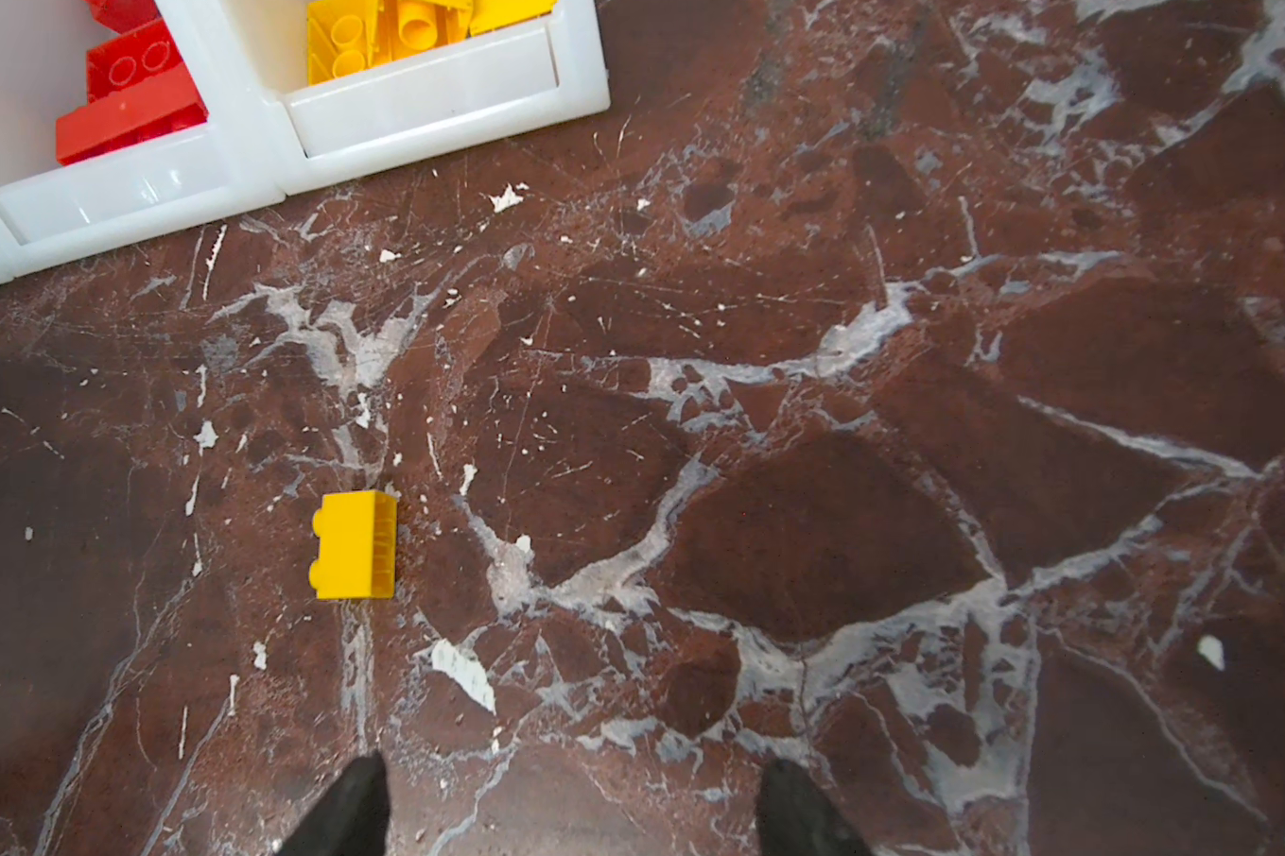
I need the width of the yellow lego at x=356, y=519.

2.3 cm

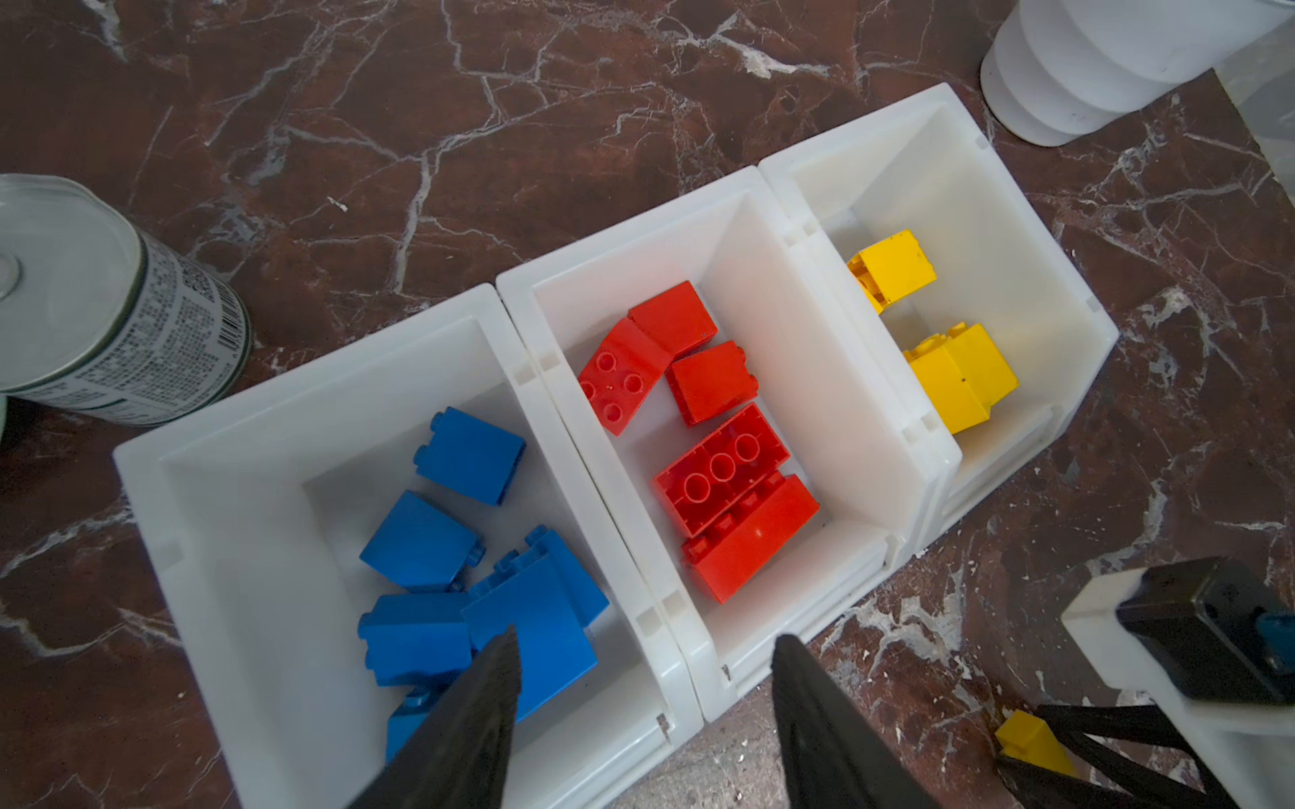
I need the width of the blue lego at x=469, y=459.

4.0 cm

